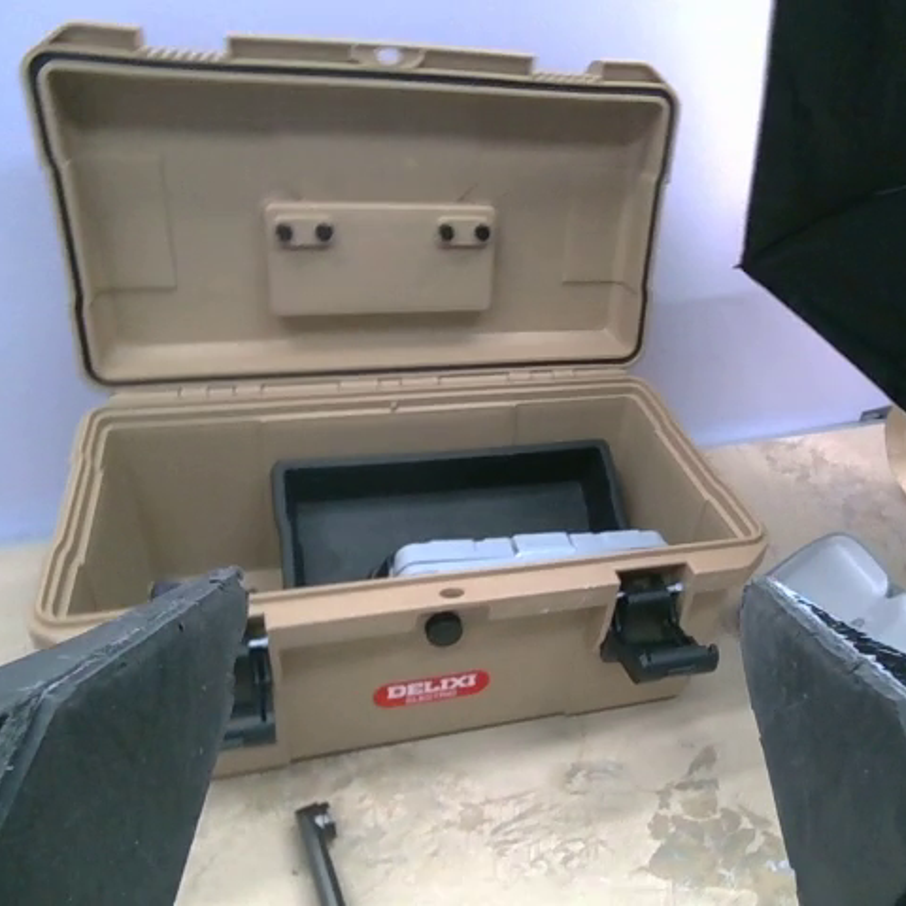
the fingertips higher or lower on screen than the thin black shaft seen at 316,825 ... higher
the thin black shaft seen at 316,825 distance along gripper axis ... 84 mm
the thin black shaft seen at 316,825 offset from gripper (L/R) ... 128 mm left
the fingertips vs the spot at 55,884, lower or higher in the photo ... higher
